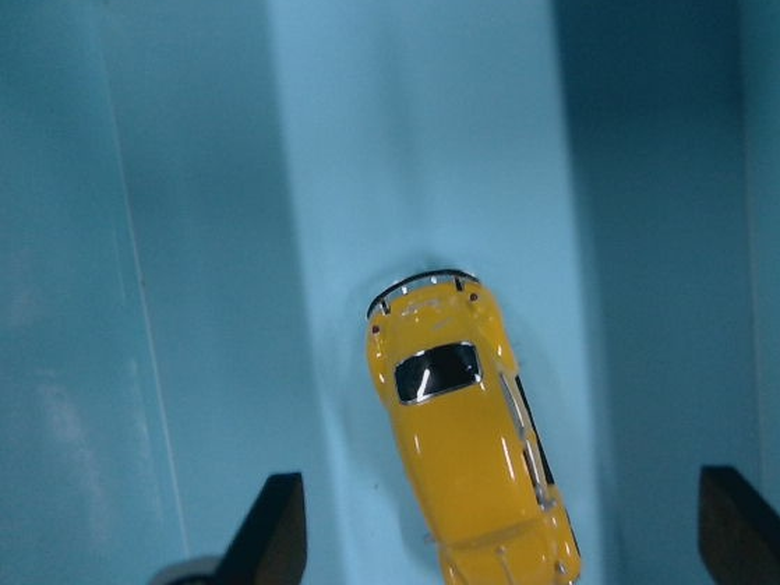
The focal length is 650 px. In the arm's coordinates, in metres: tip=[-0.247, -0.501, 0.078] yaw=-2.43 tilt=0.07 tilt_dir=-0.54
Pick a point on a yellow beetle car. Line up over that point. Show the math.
Yellow beetle car: at (438, 351)
Going straight down, the gripper lands at: (491, 436)
Offset right in the picture ≈ -0.015 m
Offset up in the picture ≈ 0.025 m
Picture right, in the arm's axes = (cos(yaw), sin(yaw)) = (cos(-2.43), sin(-2.43)) = (-0.757, -0.653)
Picture up, in the arm's axes = (-sin(yaw), cos(yaw)) = (0.653, -0.757)
Move = offset right · picture right + offset up · picture up = -0.015 · (-0.757, -0.653) + 0.025 · (0.653, -0.757) = (0.028, -0.009) m
Goal = tip + move = (-0.247, -0.501) + (0.028, -0.009) = (-0.219, -0.510) m
Length of the move = √(0.028² + (-0.009)²) = 0.029 m
Lined up before moving (within 0.02 m)? 0.029 ≥ 0.02, so no
